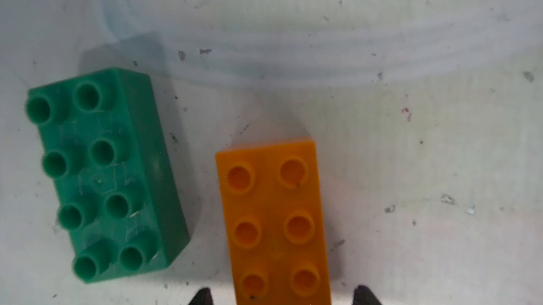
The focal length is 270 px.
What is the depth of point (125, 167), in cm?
8.8
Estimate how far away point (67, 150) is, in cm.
8.7
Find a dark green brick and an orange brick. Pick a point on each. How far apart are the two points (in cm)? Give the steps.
Dark green brick: at (106, 171), depth ≈ 8.9 cm
Orange brick: at (275, 239), depth ≈ 8.6 cm
Offset across the image ≈ 5.9 cm
Depth offset = 8.9 - 8.6 = 0.3 cm
Straight-line distance = √(offset across the image² + depth offset²) = √(5.9² + 0.3²) = 5.9 cm
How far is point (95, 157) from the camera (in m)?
0.09
